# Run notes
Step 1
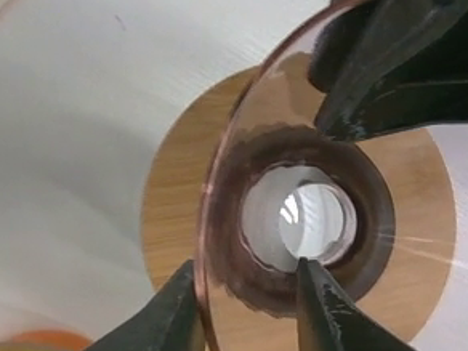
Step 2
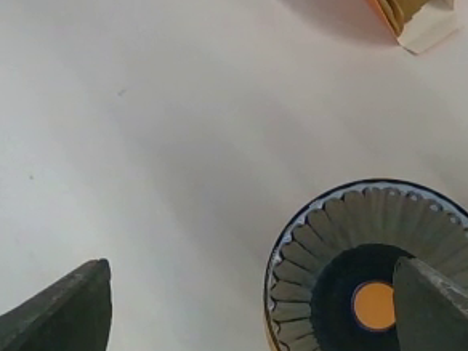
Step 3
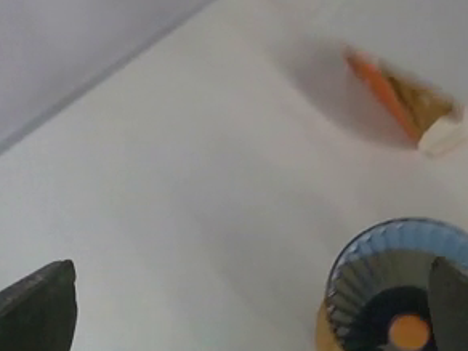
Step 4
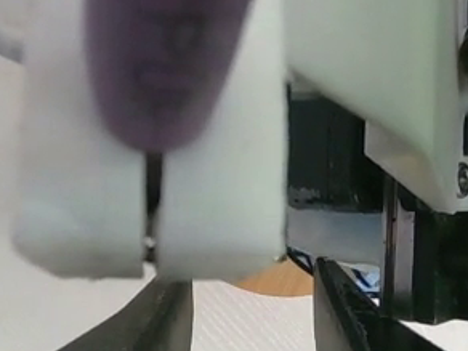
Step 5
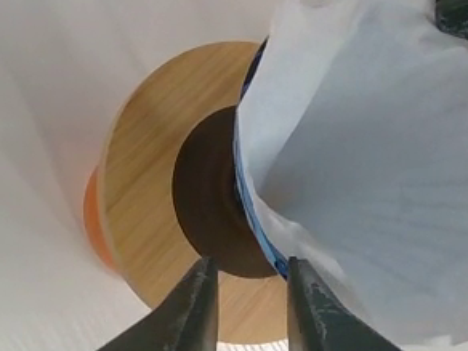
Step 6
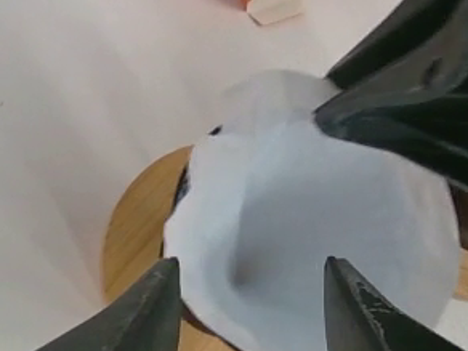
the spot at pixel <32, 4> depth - 44.7 centimetres
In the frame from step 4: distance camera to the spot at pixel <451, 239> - 10.3 centimetres
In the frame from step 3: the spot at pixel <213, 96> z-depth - 69.5 centimetres
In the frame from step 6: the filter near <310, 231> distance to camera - 25.3 centimetres
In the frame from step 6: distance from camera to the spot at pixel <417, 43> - 18.2 centimetres
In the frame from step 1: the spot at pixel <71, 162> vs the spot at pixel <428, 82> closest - the spot at pixel <428, 82>
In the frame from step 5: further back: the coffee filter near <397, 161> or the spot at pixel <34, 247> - the spot at pixel <34, 247>
